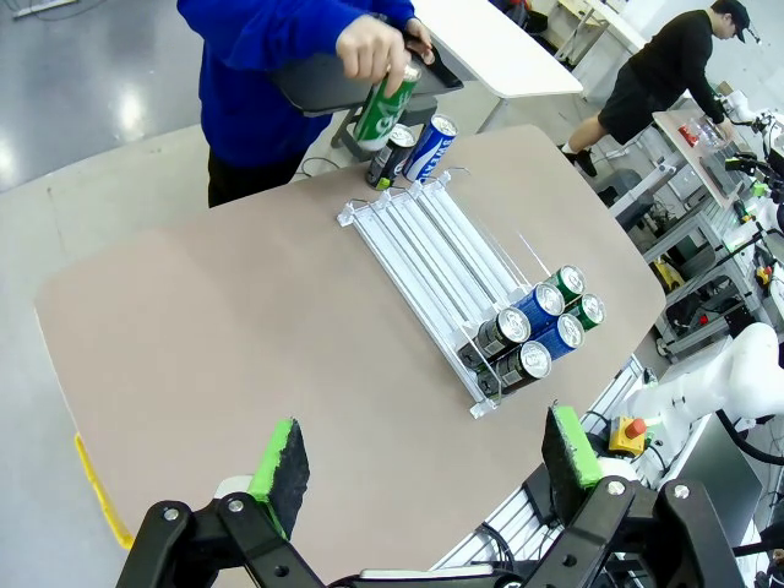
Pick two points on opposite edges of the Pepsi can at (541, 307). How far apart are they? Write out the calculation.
Real span ~ 5.2 cm
Edges: (529, 293), (553, 321)
Apparent span = sqrt((553 - 529)**2 + (321 - 293)**2) = 37 px
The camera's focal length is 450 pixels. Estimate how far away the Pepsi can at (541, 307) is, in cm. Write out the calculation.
Depth = focal length * real span / apparent span = 450 * 5.2 / 37 = 63.2 cm
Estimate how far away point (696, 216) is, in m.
1.81
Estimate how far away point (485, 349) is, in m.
0.60
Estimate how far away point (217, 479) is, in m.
0.47
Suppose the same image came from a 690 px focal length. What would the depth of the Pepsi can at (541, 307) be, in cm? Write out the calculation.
Depth = focal length * real span / apparent span = 690 * 5.2 / 37 = 97.0 cm
